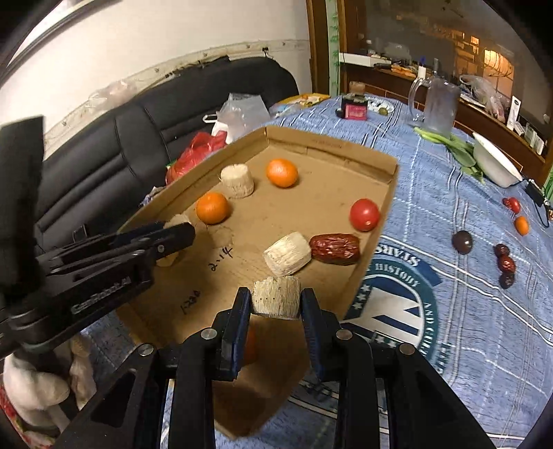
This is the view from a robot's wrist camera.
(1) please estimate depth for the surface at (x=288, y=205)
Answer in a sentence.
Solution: The estimated depth of the surface at (x=288, y=205) from the camera is 22.2 cm.
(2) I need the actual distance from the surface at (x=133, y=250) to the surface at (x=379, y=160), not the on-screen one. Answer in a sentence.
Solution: As the crow flies, the surface at (x=133, y=250) to the surface at (x=379, y=160) is 26.5 cm.
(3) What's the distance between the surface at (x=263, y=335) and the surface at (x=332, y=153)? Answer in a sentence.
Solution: From the surface at (x=263, y=335) to the surface at (x=332, y=153) it is 23.8 cm.
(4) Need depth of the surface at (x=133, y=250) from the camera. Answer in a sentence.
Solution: Seen from the camera, the surface at (x=133, y=250) lies at a depth of 9.5 cm.
